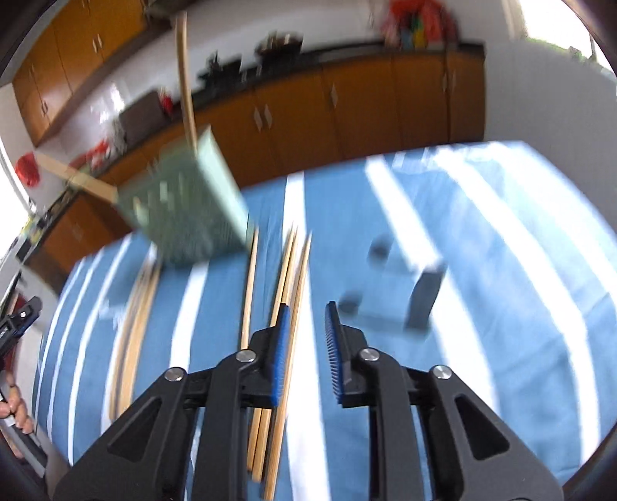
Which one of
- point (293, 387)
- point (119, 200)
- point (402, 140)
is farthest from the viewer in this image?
point (402, 140)

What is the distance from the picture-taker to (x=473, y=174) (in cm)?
29.2

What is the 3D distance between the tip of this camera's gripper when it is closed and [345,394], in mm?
67

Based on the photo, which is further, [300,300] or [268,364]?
[300,300]

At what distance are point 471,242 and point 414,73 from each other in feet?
4.492

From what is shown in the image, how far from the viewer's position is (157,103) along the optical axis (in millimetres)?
1311

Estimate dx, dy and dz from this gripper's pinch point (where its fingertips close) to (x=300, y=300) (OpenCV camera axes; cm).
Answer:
(-0.8, 1.2, 9.7)

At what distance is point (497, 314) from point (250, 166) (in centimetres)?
143.2

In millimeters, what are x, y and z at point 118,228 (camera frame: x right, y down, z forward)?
(-1540, -179, 1480)

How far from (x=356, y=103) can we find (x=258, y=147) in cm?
62.6

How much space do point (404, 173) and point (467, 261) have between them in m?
0.180

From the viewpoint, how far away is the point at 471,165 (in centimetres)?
30.9

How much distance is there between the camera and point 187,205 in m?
0.222

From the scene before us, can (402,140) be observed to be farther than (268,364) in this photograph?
Yes

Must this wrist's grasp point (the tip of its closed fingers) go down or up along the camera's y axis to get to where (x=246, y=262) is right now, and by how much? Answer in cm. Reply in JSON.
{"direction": "up", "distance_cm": 2.2}

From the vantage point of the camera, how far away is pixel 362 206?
300 millimetres

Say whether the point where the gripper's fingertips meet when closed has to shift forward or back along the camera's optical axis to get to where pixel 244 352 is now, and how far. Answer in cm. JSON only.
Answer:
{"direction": "back", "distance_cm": 5.1}

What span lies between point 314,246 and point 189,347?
0.181 meters

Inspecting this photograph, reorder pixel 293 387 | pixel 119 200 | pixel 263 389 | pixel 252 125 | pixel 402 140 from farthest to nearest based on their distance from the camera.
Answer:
pixel 402 140 → pixel 252 125 → pixel 119 200 → pixel 293 387 → pixel 263 389

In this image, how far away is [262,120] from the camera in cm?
116.7

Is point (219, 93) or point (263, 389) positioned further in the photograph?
point (219, 93)

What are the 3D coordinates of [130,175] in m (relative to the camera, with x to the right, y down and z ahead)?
(-1.193, -0.504, 1.206)

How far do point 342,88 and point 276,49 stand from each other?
0.471 metres

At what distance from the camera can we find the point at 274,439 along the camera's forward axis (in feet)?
0.458

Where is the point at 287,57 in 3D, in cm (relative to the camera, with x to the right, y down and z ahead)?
(-12.7, -119.2, 111.2)

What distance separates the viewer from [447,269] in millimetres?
205

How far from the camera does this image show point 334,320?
102 millimetres
